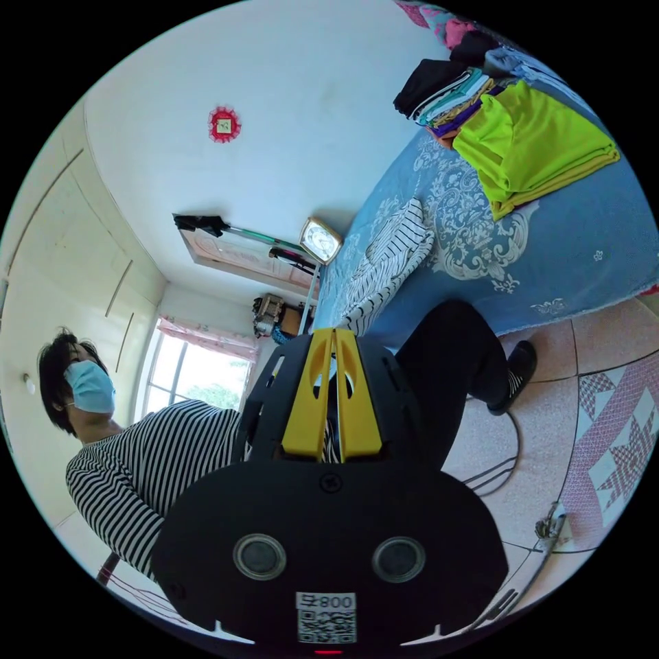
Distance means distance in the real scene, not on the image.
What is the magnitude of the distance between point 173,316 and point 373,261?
5440mm

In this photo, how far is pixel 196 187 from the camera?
1.483 m

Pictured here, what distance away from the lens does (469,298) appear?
452mm

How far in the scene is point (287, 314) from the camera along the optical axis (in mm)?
4272

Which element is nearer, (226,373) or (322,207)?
(322,207)

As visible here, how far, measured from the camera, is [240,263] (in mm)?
3313

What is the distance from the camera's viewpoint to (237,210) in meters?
1.906

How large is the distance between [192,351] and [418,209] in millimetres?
5510

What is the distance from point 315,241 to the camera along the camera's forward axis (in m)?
2.168

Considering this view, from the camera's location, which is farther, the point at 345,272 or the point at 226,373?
the point at 226,373

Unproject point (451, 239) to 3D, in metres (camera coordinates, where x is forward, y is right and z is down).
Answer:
(0.504, 0.387, -0.311)

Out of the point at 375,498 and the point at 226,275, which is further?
the point at 226,275

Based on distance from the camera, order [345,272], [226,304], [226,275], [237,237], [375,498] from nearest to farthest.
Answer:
1. [375,498]
2. [345,272]
3. [237,237]
4. [226,275]
5. [226,304]

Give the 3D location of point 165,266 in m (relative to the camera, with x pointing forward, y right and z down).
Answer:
(3.427, -4.047, -1.703)

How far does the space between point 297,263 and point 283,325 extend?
1930mm

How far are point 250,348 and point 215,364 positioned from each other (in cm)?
104.8

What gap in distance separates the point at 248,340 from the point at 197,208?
10.756 ft

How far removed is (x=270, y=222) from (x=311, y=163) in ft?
3.360

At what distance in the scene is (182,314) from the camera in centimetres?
421.0

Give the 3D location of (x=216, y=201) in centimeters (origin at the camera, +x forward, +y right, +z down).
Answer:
(174.2, -139.9, -163.3)

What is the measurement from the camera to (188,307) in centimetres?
428.3

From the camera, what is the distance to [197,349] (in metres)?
4.332

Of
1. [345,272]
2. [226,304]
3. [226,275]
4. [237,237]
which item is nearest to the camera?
[345,272]
